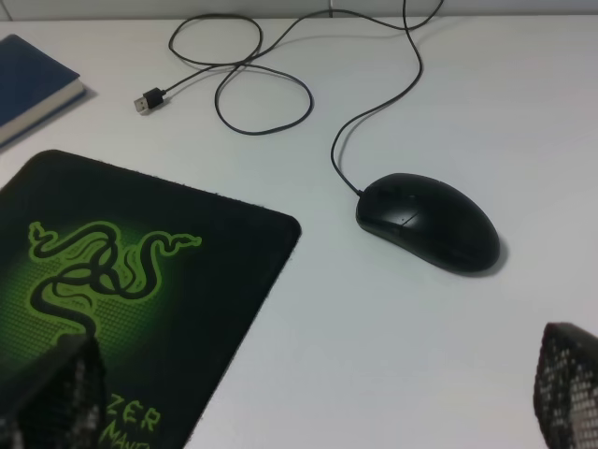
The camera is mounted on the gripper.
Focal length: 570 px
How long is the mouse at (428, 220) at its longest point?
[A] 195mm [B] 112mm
[B] 112mm
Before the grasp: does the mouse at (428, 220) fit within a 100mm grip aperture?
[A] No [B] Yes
[B] Yes
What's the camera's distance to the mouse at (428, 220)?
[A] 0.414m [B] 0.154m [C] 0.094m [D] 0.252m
[A] 0.414m
